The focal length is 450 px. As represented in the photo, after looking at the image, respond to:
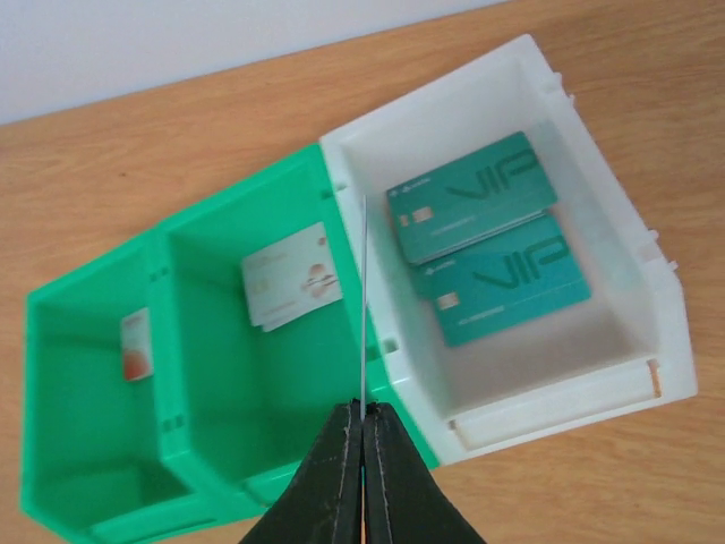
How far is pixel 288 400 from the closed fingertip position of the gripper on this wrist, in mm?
215

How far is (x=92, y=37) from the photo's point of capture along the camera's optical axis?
0.386 meters

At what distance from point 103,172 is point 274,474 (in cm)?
36.1

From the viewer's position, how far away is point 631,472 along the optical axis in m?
0.218

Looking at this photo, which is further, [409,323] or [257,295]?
[257,295]

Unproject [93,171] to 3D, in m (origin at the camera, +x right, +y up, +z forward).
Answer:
(-0.272, 0.099, 0.452)

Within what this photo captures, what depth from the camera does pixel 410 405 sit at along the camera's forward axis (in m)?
0.199

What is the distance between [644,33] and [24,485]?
0.471 m

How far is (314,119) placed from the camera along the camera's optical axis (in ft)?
1.176

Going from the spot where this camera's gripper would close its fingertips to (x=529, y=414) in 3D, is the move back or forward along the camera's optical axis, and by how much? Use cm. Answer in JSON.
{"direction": "forward", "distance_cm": 10.8}

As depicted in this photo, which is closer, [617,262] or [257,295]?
[617,262]

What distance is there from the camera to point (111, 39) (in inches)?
15.21

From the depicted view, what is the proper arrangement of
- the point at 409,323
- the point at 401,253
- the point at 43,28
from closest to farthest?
the point at 409,323, the point at 401,253, the point at 43,28

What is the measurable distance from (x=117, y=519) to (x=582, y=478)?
0.891 ft

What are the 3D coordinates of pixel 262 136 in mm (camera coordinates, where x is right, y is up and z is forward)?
(-82, 111, 375)

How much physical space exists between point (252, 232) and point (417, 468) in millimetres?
252

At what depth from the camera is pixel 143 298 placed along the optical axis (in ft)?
1.129

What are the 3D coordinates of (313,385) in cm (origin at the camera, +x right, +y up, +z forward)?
(-3.0, -7.7, 29.4)

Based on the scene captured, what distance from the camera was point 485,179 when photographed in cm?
27.0

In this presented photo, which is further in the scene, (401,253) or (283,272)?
(283,272)

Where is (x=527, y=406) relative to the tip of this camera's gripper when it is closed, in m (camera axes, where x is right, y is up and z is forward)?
(0.076, -0.029, 0.106)

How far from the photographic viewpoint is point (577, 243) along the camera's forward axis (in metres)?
0.253

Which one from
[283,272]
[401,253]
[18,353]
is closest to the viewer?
[401,253]

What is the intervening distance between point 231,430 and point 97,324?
16.6cm

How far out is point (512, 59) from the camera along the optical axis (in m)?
0.220

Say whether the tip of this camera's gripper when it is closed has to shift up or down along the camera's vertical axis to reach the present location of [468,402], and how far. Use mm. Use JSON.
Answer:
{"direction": "down", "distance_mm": 43}
